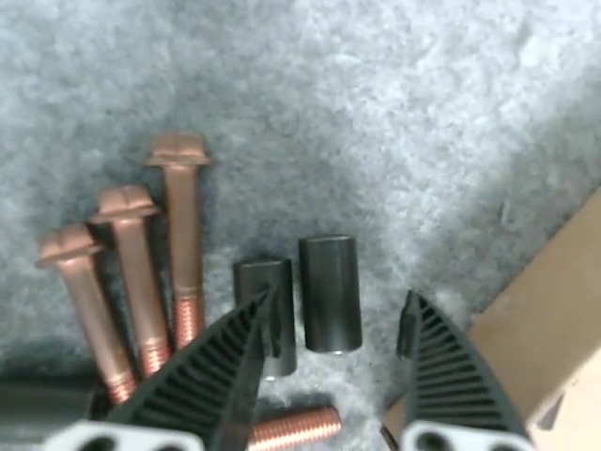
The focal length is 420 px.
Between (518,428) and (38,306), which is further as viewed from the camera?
(38,306)

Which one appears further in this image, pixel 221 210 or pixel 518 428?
pixel 221 210

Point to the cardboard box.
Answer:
(535, 348)

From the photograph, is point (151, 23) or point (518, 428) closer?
point (518, 428)

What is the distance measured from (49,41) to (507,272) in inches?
6.02

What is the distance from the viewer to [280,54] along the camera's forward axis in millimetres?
123

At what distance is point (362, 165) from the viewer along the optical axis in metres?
0.130

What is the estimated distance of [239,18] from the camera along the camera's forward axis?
12.0 cm

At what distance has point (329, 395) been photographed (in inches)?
5.36

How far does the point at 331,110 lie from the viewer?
12.7 centimetres

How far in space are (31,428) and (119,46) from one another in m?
0.106

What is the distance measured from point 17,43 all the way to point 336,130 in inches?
3.59

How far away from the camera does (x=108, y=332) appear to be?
0.387 ft

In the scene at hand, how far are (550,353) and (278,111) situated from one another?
10.3cm

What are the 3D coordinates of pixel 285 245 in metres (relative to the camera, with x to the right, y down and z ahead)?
(-0.008, 0.006, 0.129)

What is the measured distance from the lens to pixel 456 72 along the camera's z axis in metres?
0.131

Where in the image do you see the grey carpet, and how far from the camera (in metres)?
[376, 113], 0.129 metres

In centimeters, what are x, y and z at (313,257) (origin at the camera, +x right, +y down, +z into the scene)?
(0.0, 0.9, 12.1)

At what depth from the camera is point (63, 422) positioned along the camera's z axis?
113 mm
